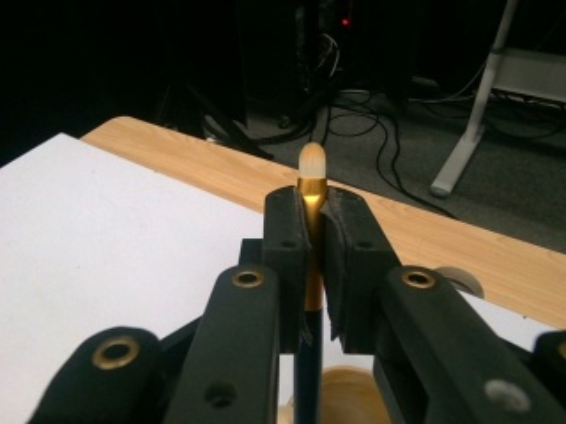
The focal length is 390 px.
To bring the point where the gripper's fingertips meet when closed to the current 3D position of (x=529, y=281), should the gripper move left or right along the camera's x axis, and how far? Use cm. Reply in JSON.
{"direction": "right", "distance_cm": 20.6}

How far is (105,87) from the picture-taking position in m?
1.309

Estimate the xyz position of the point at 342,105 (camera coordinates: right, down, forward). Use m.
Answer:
(0.289, -0.523, 1.880)

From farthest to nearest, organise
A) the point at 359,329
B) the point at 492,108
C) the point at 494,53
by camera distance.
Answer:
the point at 492,108
the point at 494,53
the point at 359,329

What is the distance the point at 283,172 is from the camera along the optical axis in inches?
18.63

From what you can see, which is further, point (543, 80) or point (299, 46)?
point (299, 46)

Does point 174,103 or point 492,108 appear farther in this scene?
point 492,108

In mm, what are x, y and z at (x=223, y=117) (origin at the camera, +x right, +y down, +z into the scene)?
(-238, -380, 1542)

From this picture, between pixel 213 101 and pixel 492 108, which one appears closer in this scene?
pixel 213 101

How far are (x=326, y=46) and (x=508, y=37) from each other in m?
0.745

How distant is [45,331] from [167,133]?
1.079ft

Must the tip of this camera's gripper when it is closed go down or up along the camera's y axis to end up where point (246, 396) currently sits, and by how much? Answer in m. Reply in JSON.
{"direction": "down", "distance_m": 0.017}

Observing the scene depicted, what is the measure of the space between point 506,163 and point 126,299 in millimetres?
1525

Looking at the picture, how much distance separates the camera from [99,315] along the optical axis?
32.4 cm

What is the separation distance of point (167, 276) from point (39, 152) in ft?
1.040

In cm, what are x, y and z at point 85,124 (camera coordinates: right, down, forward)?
(-66.4, -29.5, 128.3)

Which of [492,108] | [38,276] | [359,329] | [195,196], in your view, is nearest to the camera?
[359,329]

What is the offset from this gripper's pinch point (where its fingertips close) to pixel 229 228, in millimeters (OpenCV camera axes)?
(-62, 10, 272)

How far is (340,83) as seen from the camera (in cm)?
182.1

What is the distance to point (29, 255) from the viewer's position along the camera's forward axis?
15.04 inches

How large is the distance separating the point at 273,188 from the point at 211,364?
0.404m

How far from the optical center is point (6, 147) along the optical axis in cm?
105.1

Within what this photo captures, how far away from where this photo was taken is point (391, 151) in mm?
1589

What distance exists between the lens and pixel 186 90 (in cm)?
148.8

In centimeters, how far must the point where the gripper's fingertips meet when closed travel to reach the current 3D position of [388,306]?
4.5

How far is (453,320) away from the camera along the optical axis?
0.060 metres

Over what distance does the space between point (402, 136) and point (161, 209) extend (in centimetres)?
143.1
